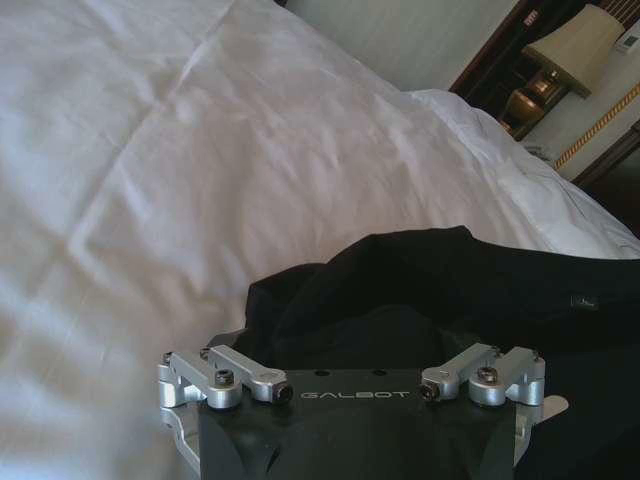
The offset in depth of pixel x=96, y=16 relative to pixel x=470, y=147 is -29 in.
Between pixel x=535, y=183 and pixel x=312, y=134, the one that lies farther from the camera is pixel x=535, y=183.
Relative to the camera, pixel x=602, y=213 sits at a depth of 59 in.
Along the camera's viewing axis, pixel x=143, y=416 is 7 in out.
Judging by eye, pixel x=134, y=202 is 10 in from the camera.
